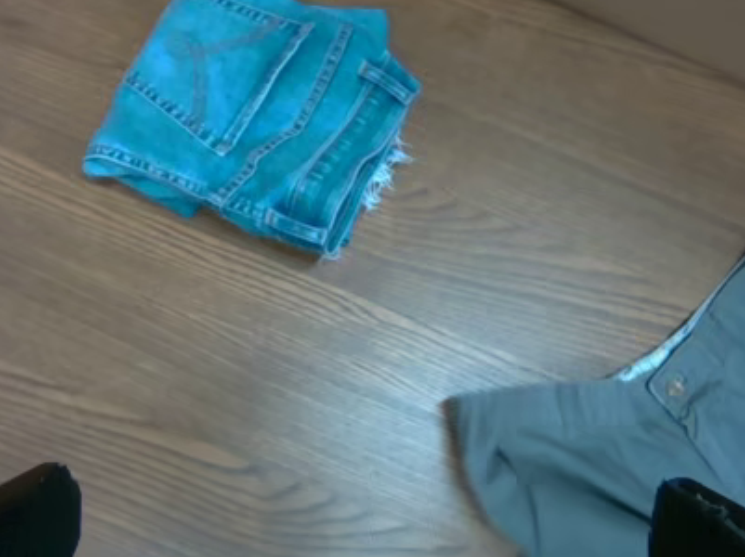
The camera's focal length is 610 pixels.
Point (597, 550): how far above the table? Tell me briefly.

Measured up from the table, point (597, 550) is at 0.0 cm.

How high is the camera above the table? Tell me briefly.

The lens's height over the table is 51.4 cm.

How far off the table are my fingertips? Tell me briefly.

The fingertips are 41.4 cm off the table.

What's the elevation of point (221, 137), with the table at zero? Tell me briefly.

Relative to the table, the height of point (221, 137) is 5.2 cm.

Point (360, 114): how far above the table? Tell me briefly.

Measured up from the table, point (360, 114) is at 5.9 cm.

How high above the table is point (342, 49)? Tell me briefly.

Measured up from the table, point (342, 49) is at 7.1 cm.

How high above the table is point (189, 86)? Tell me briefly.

Point (189, 86) is 5.3 cm above the table.

